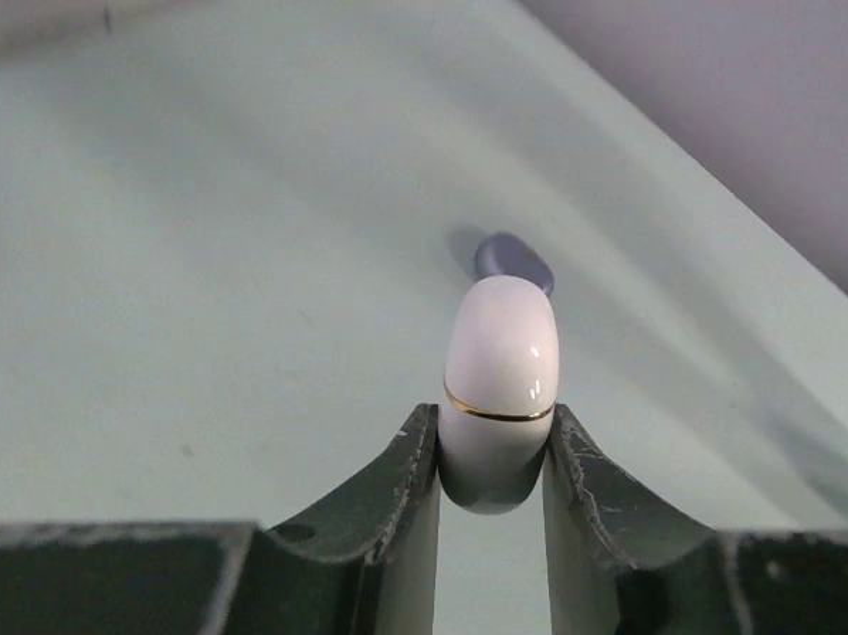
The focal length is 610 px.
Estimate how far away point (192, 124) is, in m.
0.41
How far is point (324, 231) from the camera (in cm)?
41.5
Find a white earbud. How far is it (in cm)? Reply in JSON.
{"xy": [502, 355], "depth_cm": 11.6}
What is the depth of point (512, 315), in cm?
12.2
